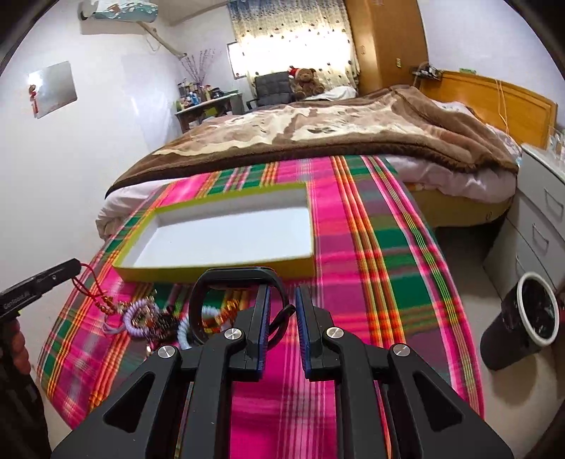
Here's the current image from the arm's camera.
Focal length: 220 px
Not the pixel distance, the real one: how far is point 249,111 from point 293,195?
218.5 centimetres.

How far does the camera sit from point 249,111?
204.7 centimetres.

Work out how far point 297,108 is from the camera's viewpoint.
142.0 centimetres.

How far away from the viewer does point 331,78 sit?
202.3 centimetres.

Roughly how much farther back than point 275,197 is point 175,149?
56.1 centimetres.

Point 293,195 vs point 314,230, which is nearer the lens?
Point 314,230.

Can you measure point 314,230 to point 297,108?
149.1 centimetres.

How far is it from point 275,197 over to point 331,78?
256.0 centimetres.

